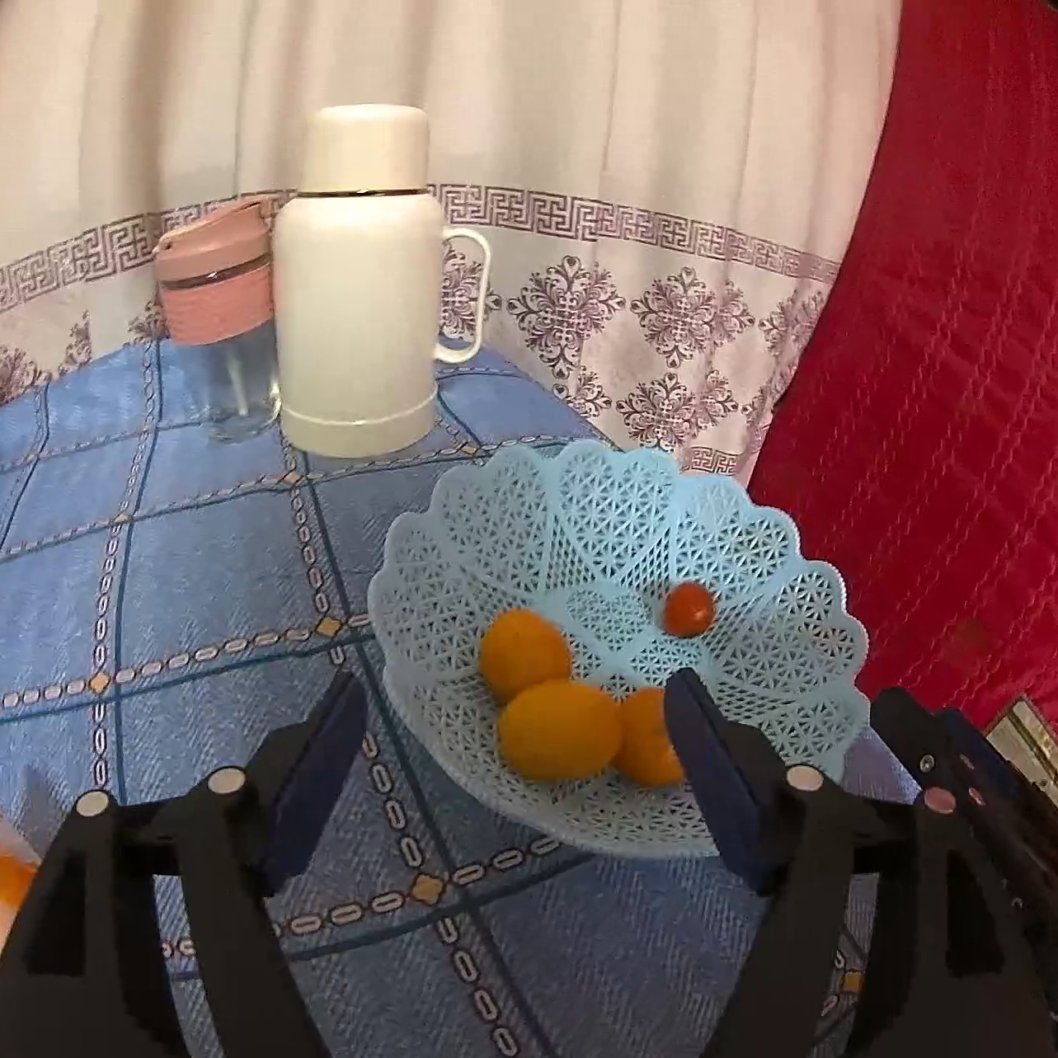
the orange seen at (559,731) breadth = 43 mm
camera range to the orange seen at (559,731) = 164 mm
